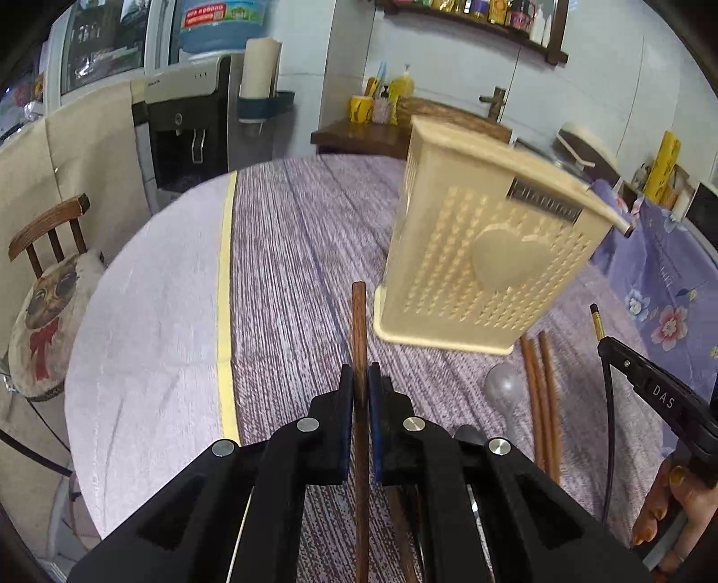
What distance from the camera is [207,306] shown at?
0.208m

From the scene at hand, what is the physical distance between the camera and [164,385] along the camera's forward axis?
0.504 ft

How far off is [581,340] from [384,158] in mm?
508

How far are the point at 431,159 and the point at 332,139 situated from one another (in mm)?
705

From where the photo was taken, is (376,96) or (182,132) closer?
(182,132)

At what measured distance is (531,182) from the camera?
109mm

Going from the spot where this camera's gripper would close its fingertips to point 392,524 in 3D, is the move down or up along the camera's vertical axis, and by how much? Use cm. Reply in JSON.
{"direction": "down", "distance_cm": 9.6}

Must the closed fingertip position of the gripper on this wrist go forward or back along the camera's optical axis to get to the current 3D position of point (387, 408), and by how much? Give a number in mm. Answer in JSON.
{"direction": "back", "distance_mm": 43}

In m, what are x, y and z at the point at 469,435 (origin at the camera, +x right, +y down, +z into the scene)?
(0.072, 0.088, 0.155)

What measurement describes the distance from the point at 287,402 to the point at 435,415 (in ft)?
0.331

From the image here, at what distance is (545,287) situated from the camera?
0.527 feet

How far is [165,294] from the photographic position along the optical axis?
0.678 ft

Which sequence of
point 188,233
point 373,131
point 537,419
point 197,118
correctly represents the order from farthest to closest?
point 373,131 > point 197,118 > point 188,233 > point 537,419

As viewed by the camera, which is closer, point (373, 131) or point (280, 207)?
point (280, 207)

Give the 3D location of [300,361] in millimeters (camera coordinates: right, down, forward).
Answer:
(-42, 43, 190)

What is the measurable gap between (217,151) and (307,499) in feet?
2.458

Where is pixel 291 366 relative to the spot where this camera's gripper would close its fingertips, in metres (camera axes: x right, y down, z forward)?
(-0.048, 0.011, 0.055)

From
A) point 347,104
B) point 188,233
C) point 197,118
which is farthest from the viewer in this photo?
point 347,104

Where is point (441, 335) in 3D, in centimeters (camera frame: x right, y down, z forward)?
(6.4, 2.7, 20.9)

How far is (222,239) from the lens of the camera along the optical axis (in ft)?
0.880

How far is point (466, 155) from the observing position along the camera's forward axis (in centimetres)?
10.6

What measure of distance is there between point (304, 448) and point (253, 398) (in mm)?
112

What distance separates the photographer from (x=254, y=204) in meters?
0.322

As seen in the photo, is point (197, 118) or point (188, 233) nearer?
point (188, 233)

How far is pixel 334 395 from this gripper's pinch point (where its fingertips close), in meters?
0.037

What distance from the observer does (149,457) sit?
0.117 meters

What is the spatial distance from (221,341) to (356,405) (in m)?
0.128
